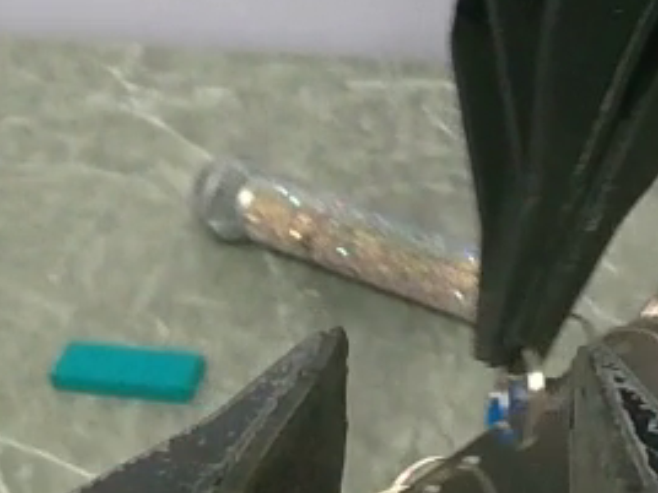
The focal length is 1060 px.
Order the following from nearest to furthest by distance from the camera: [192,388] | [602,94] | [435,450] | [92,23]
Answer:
[602,94]
[435,450]
[192,388]
[92,23]

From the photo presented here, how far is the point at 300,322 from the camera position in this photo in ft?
1.980

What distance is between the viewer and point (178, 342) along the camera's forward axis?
60.1cm

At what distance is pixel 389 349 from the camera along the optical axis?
577 mm

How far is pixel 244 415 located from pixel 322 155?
24.00 inches

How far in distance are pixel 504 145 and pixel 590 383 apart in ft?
0.338

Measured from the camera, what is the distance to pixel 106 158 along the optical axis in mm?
742

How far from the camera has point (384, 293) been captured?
61.1 cm

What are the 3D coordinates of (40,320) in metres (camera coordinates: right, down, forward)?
(-0.158, 0.041, 0.627)

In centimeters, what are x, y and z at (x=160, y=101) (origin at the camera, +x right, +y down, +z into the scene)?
(-11.7, -10.4, 79.0)

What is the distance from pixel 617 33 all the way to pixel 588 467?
0.286 ft

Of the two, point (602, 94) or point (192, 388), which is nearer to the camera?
point (602, 94)

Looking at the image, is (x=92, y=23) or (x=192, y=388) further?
(x=92, y=23)

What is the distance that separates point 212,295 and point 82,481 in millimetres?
134

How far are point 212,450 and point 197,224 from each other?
0.578 m

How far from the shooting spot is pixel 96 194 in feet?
2.333

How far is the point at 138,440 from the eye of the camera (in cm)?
55.1

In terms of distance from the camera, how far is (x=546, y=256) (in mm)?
199

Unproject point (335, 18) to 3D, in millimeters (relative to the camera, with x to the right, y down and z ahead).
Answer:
(7, -180, 844)

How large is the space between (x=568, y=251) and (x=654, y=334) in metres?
0.031

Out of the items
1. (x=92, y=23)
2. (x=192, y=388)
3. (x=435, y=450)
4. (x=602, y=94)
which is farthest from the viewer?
(x=92, y=23)

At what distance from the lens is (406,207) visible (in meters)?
0.670
